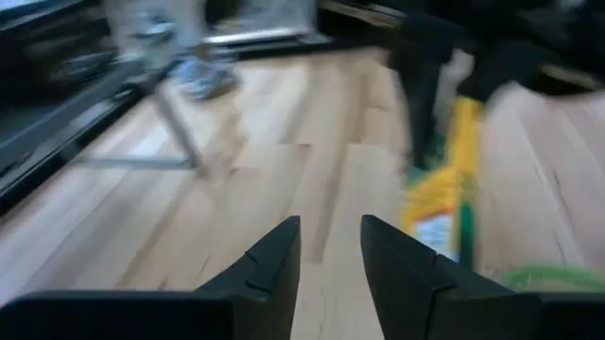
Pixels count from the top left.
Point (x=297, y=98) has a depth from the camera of 46.0 centimetres.
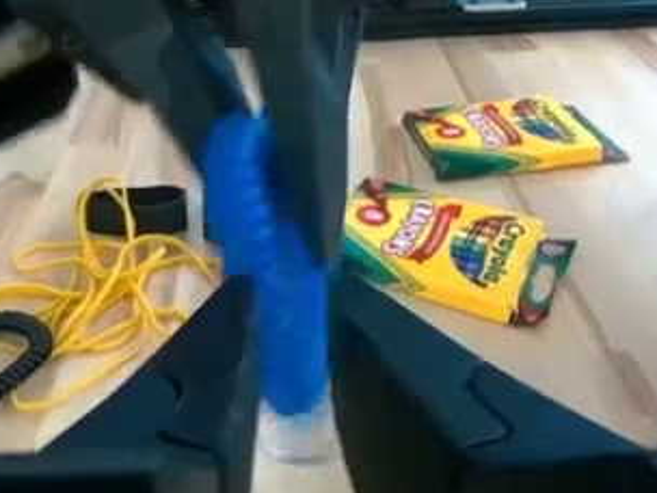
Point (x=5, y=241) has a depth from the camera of 36.7 centimetres.
